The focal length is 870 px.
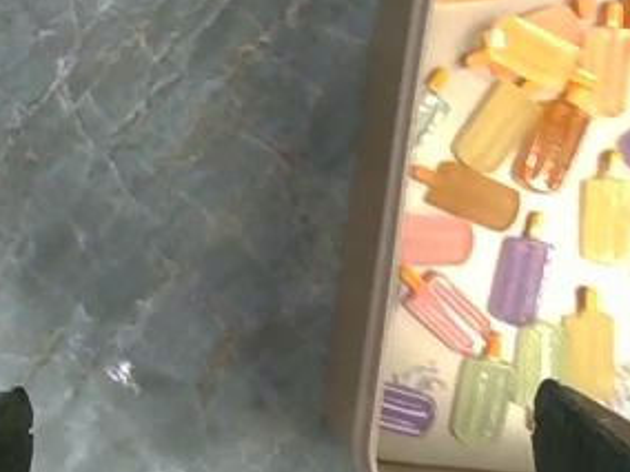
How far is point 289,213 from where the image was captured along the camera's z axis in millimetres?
263

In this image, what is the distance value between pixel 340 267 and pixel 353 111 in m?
0.046

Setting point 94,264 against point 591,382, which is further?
point 591,382

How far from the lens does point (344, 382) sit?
9.44 inches

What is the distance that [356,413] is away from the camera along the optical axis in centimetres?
21.9

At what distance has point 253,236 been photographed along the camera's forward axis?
10.29 inches

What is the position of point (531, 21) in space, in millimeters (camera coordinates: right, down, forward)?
(64, -63, 264)

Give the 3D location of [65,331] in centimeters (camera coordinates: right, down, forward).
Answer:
(-7.4, 2.8, 25.5)

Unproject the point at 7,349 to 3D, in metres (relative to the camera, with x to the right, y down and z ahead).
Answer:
(-0.091, 0.033, 0.252)

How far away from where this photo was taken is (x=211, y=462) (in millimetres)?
263

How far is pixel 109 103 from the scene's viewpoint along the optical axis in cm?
25.3

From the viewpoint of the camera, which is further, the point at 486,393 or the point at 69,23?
the point at 486,393

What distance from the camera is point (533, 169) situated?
0.878 ft

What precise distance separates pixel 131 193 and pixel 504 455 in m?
0.141

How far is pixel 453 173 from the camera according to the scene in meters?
0.264

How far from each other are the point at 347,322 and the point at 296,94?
6.9 cm

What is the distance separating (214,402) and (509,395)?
3.62 inches

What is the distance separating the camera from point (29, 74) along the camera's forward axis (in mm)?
249

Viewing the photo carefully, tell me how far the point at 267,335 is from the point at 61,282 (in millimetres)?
63

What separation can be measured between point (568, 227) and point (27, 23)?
17.2 centimetres

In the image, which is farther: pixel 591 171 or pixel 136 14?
pixel 591 171
